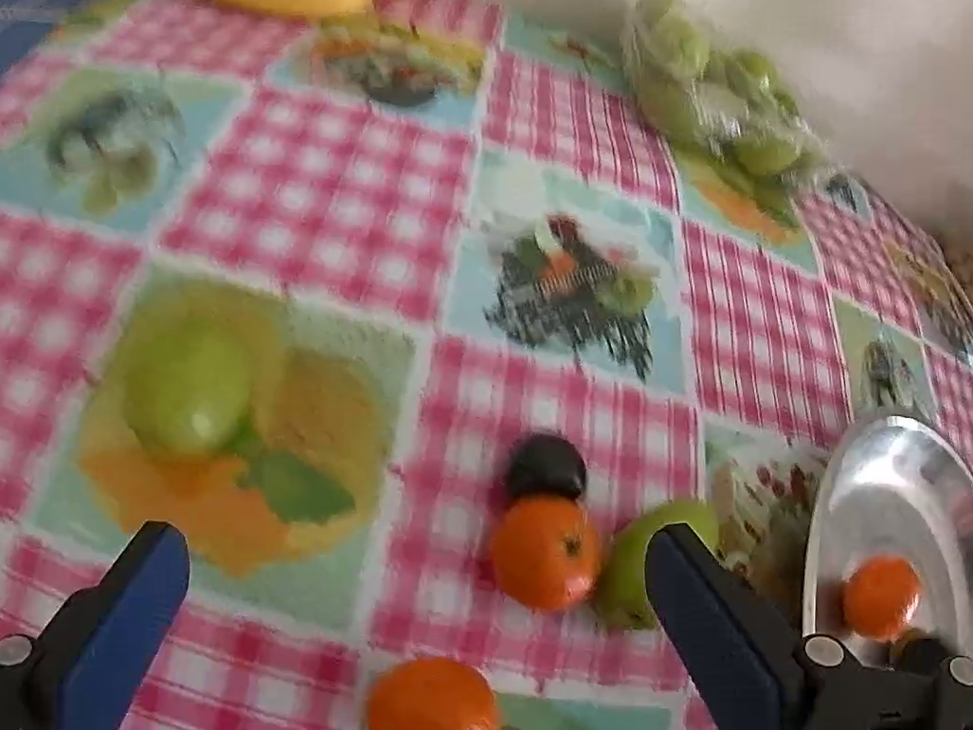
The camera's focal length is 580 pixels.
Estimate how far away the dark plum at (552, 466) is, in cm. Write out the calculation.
Physical size: about 2.8 cm
Edges: (504, 470), (585, 465)
Size in pixels = sqrt((585 - 504)^2 + (470 - 465)^2) = 81 px
Depth = focal length * physical size / size in pixels = 580 * 2.8 / 81 = 20.0 cm
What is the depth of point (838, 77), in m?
0.360
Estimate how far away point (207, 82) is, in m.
0.276
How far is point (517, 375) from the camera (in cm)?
22.6
